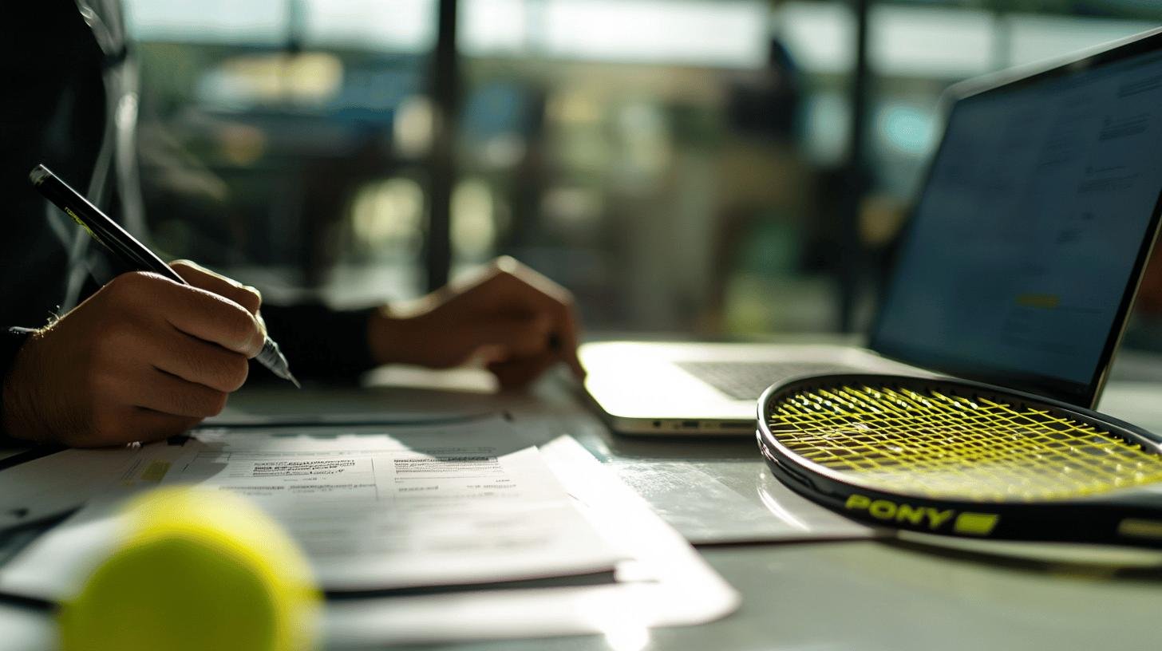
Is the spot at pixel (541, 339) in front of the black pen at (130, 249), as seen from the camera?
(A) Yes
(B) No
B
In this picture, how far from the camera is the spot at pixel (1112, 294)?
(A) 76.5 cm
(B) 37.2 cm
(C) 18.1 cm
B
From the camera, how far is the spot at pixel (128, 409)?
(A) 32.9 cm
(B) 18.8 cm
A
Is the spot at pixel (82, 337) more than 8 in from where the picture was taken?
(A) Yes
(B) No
A
